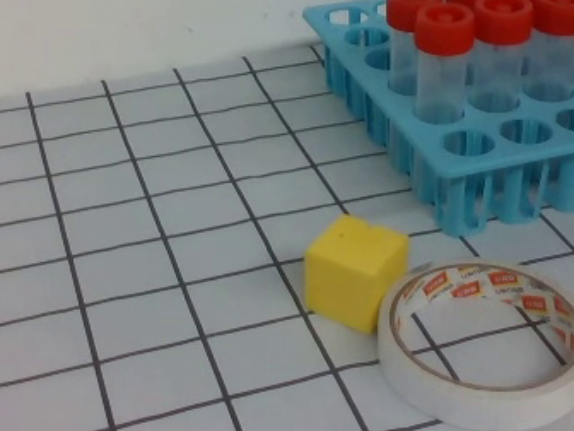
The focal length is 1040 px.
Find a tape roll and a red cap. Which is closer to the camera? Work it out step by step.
Tape roll: pixel (468, 406), depth: about 41.9 cm
Red cap: pixel (503, 12), depth: about 51.4 cm
Depths: 41.9 < 51.4
Answer: tape roll
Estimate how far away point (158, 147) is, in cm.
60.6
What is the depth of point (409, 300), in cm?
47.5
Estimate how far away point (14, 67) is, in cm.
64.9
